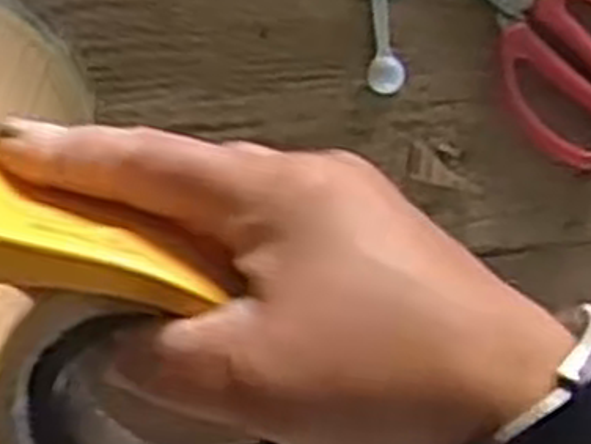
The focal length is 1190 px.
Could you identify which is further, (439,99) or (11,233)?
(439,99)

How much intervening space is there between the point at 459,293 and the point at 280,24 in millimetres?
405

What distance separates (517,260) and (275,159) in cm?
41.9

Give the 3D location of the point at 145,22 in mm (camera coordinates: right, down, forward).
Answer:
(-84, -111, 658)

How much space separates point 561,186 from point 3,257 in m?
0.47

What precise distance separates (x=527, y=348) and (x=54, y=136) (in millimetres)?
131

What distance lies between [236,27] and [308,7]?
0.141 ft

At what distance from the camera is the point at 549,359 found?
0.929ft

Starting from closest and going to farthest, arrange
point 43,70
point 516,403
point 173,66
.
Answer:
point 516,403 → point 43,70 → point 173,66

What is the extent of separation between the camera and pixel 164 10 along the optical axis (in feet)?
2.16

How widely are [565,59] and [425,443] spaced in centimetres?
46.9

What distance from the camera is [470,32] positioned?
27.07 inches

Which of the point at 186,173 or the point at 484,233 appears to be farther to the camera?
the point at 484,233

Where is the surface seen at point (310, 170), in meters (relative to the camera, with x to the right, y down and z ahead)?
(0.004, -0.013, 0.294)

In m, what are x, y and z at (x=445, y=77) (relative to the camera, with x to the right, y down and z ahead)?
(0.086, -0.083, 0.687)

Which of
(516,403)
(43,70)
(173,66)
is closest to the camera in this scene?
(516,403)

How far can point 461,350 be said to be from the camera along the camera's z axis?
0.27 m

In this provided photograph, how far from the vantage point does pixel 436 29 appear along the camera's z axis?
0.69 metres

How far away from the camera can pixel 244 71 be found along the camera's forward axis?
668 millimetres

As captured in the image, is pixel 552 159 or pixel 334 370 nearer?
pixel 334 370

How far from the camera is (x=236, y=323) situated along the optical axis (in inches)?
11.20

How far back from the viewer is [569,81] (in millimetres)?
693

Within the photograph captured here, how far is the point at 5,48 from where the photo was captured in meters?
0.51
